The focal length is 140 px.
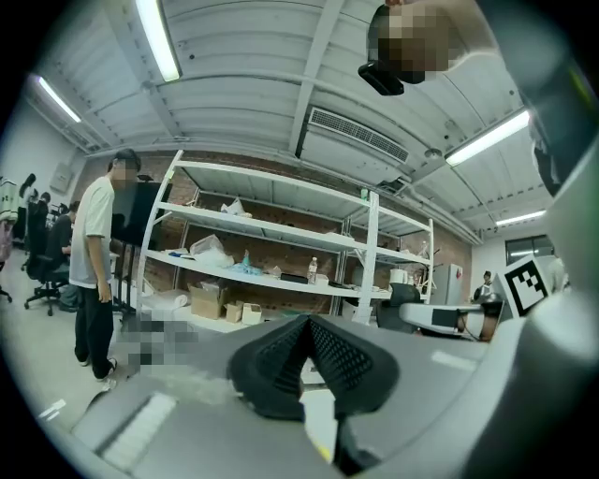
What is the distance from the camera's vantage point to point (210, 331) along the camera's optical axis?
123.7 centimetres

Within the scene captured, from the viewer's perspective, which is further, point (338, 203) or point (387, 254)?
point (338, 203)

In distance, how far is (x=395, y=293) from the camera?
833mm

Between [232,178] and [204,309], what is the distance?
1.15m

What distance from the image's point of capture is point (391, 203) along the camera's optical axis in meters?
2.03

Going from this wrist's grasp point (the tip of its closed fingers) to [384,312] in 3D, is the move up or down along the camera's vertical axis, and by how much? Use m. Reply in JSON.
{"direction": "down", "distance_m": 0.420}

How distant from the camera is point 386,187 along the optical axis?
191.3cm

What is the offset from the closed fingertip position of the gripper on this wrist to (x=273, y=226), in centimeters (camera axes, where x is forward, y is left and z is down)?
(90.1, 21.4, -16.7)

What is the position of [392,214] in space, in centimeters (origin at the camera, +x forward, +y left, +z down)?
(125.4, -90.2, -27.8)

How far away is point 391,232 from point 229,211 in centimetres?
201.0

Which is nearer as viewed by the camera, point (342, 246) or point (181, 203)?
point (342, 246)

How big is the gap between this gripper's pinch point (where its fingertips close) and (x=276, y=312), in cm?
150.1

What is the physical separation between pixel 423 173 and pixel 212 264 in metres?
2.73

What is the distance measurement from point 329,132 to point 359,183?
0.82 m

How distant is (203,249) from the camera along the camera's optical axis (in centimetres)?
102.6

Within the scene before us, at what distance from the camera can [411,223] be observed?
1308 millimetres

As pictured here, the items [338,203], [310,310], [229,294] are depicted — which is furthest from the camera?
[310,310]

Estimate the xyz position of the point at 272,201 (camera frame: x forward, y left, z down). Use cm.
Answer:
(156.8, 33.6, -47.1)

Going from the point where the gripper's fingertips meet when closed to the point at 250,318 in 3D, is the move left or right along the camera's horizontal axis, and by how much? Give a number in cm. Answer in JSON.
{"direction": "left", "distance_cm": 40.8}

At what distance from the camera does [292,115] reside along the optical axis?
1.32 m

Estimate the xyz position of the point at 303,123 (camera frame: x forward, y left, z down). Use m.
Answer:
(1.303, -0.018, -1.328)

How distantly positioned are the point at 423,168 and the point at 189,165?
9.178 feet

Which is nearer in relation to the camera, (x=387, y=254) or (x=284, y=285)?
(x=284, y=285)

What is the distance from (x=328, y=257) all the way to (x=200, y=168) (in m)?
1.63

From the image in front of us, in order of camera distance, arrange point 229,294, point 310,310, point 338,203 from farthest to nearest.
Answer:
1. point 310,310
2. point 338,203
3. point 229,294

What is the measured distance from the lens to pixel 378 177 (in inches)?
65.08

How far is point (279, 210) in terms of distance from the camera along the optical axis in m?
1.65
